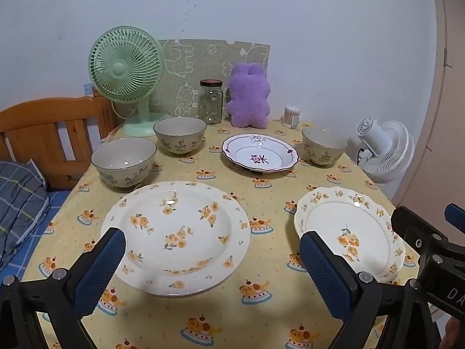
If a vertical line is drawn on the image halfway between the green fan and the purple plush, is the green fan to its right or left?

Left

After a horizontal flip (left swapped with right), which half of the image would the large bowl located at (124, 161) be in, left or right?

Right

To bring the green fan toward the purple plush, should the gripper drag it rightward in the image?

Yes

